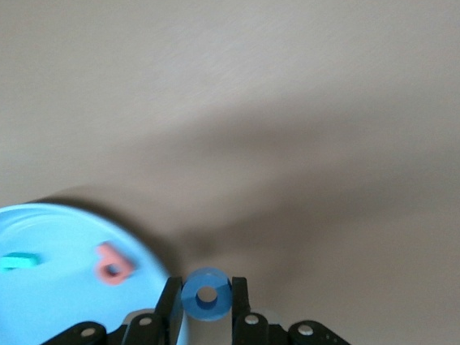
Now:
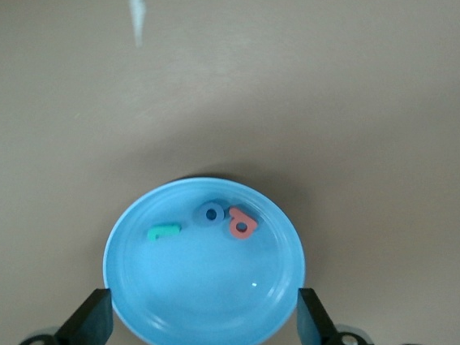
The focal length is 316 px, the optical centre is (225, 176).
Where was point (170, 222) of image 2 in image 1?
[30, 253]
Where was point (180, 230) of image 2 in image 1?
[38, 264]
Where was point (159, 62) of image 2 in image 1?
[12, 49]
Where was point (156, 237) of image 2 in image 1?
[10, 268]
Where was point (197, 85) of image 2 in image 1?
[60, 83]
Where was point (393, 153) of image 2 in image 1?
[324, 196]
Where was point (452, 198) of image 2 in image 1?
[406, 265]
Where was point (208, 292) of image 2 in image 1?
hidden
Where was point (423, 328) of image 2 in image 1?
out of view
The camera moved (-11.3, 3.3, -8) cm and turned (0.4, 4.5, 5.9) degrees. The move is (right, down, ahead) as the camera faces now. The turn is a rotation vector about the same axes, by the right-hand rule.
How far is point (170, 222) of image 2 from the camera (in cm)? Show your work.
Same point in image 1: (30, 253)
Lens distortion: small
Without the rotation = (30, 253) rotated by (-0.4, -4.5, -5.9) degrees = (3, 282)
Disparity in x = 3 - 170 = -167 px
Pixels from centre = 3 - 225 = -222 px
Depth = (focal length × move right - pixels from centre × move ahead) / disparity = (316 × (-11.3) - (-222) × (-8)) / (-167) = (-3570.8 - 1776) / (-167) = -5346.8 / (-167) = 32.0 cm
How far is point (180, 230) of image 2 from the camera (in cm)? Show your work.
Same point in image 1: (38, 264)
Lens distortion: small
Without the rotation = (38, 264) rotated by (-0.4, -4.5, -5.9) degrees = (13, 292)
Disparity in x = 13 - 180 = -167 px
Pixels from centre = 13 - 225 = -212 px
Depth = (focal length × move right - pixels from centre × move ahead) / disparity = (316 × (-11.3) - (-212) × (-8)) / (-167) = (-3570.8 - 1696) / (-167) = -5266.8 / (-167) = 31.5 cm
